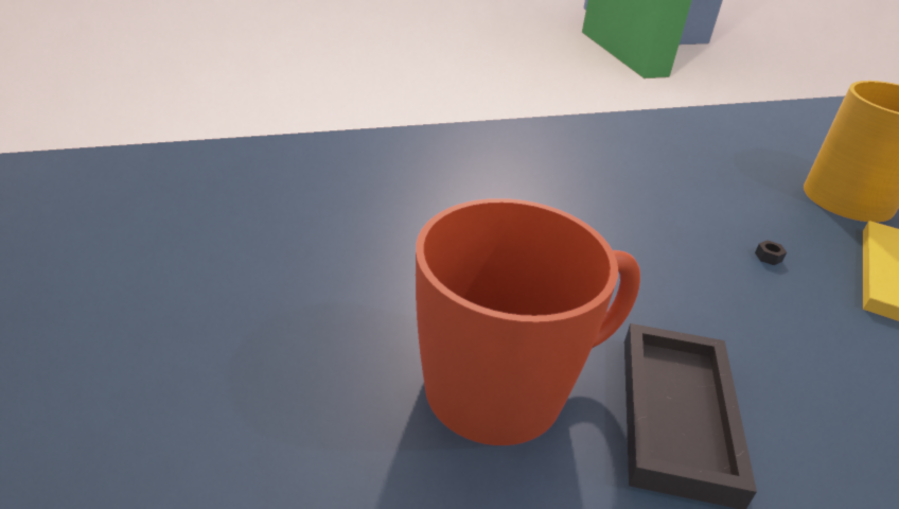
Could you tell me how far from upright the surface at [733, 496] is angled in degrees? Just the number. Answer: 0
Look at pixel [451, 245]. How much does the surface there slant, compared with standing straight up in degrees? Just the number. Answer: 3
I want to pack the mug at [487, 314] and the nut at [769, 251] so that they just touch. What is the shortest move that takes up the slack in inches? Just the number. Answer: 6.4
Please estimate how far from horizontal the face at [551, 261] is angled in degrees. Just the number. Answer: 86
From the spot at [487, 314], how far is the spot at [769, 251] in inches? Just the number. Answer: 11.0
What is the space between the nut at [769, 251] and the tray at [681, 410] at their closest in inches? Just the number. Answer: 4.5
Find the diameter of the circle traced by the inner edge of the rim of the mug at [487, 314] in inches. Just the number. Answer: 3.2
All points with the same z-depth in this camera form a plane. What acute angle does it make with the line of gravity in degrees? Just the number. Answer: 37
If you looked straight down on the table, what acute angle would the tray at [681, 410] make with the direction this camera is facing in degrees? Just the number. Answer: 8
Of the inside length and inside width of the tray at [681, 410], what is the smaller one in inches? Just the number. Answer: 1.5
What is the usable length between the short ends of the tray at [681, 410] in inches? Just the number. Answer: 3.3
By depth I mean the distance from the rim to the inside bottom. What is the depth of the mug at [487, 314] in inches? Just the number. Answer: 3.3
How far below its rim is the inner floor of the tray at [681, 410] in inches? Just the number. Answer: 0.3
